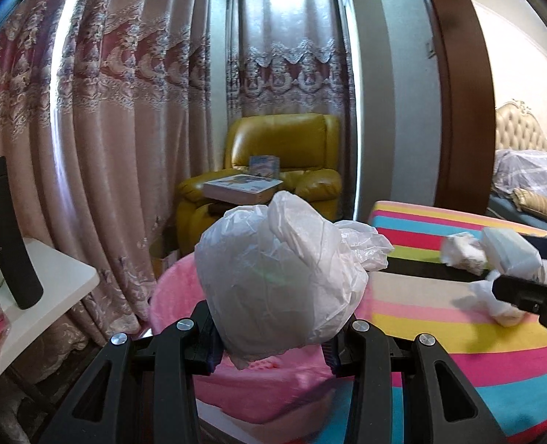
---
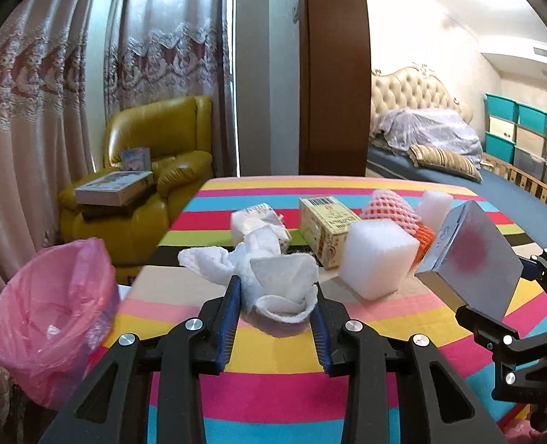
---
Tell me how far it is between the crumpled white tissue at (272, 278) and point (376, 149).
193.3 centimeters
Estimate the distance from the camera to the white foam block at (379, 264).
17.6 centimeters
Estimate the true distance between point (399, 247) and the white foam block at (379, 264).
2.5 centimeters
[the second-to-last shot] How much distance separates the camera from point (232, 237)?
7.1 centimeters
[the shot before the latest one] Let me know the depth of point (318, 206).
102.0 centimeters
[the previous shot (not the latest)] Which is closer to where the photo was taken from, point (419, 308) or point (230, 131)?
Point (419, 308)
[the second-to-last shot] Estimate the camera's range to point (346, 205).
182.3 centimeters
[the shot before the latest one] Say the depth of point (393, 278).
27.2 centimeters
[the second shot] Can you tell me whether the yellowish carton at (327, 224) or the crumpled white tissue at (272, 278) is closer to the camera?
The crumpled white tissue
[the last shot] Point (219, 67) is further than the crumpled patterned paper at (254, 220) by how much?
110.7 centimeters
